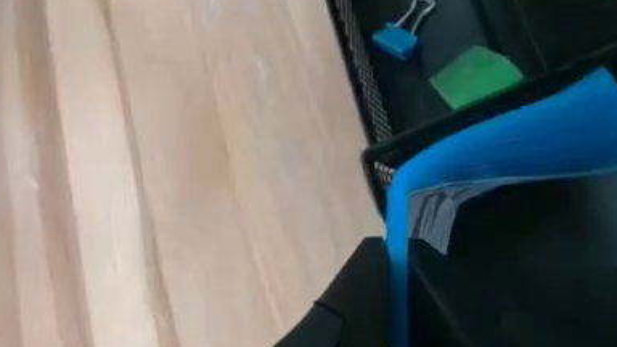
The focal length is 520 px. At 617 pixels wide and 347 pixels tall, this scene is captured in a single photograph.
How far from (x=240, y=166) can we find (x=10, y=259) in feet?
0.481

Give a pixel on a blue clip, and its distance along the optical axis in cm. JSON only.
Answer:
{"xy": [399, 34], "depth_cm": 18.8}

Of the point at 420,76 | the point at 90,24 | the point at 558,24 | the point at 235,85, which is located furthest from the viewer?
the point at 90,24

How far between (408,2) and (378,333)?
0.507ft

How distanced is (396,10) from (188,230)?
124 millimetres

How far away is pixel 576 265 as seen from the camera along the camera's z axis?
0.152 meters

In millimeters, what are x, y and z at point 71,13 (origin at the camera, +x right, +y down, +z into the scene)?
(-129, -88, 293)

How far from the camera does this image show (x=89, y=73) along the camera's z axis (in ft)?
0.907

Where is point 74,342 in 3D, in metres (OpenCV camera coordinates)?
(-0.107, 0.078, 0.247)

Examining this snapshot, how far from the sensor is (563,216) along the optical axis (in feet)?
0.512

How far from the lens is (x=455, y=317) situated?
0.227ft

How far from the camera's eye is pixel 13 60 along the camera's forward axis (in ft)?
1.014

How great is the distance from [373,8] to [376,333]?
0.158m

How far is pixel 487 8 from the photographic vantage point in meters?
0.178

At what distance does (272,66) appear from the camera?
221mm

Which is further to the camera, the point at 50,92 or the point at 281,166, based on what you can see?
the point at 50,92

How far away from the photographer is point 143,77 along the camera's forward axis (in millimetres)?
257
